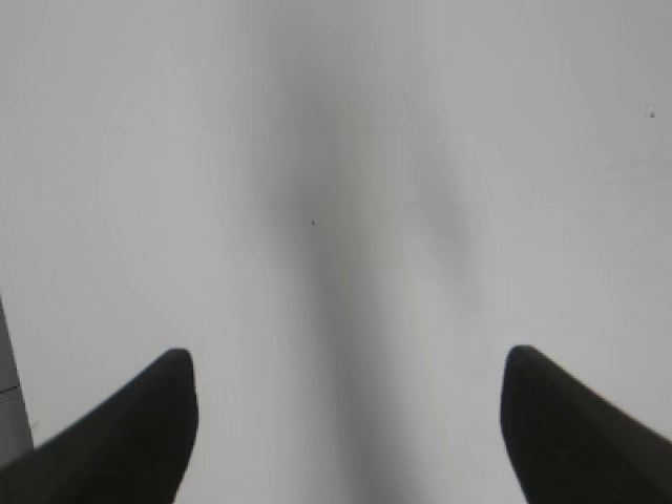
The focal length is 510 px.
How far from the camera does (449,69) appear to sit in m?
0.34

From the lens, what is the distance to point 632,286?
319mm

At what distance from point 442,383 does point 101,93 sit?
32.4cm

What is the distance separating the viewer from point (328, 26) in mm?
351

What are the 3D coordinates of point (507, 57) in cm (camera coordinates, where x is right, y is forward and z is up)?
(10.8, 32.8, 11.2)

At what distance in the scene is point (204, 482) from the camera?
0.39 metres

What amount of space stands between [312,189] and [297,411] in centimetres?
15.7

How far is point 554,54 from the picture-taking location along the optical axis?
322mm

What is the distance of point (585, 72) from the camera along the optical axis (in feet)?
1.05

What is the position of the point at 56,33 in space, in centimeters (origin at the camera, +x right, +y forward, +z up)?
(-21.2, 39.5, 15.3)

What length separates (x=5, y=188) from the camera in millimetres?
412

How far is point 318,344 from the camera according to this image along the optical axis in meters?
0.36

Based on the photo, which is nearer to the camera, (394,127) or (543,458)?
(543,458)

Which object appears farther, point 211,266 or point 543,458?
point 211,266

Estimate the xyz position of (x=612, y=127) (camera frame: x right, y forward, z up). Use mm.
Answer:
(168, 317, 65)

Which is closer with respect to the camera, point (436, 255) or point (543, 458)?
point (543, 458)

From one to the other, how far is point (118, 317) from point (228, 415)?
11.2cm

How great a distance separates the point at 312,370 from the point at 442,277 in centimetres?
11.2

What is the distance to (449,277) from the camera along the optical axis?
1.121 ft

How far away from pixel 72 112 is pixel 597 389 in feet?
1.36

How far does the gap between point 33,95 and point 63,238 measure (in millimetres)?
113
